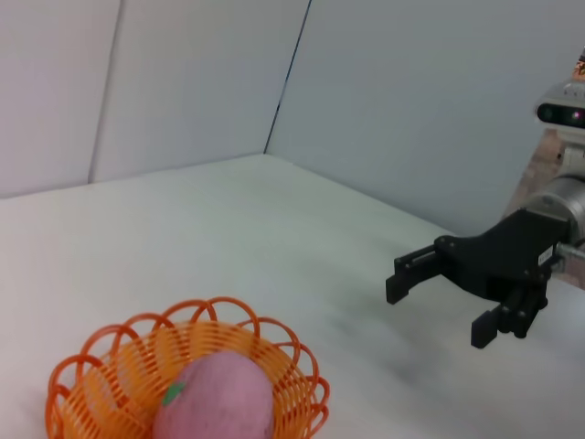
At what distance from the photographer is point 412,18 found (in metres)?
0.87

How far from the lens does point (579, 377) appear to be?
22.04 inches

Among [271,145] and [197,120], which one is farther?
[271,145]

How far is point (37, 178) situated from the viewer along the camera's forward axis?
0.56 meters

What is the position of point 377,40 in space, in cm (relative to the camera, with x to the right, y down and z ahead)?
(14.5, -29.1, 89.9)

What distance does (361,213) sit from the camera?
0.83m

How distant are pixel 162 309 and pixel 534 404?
328mm

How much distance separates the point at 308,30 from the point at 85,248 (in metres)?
0.60

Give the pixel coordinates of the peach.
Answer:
(217,399)

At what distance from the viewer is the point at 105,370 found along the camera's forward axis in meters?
0.29

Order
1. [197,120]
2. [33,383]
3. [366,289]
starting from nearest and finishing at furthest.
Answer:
[33,383], [366,289], [197,120]

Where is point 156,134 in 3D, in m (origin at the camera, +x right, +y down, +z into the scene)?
(-0.163, -0.109, 0.701)

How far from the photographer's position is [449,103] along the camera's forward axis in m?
0.88

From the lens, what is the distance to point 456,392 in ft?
1.53

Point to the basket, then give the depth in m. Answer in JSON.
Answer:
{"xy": [122, 385], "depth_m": 0.303}

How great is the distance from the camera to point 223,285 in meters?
0.51

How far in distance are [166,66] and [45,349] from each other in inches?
15.92

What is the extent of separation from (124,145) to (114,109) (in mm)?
53

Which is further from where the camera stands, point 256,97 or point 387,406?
point 256,97
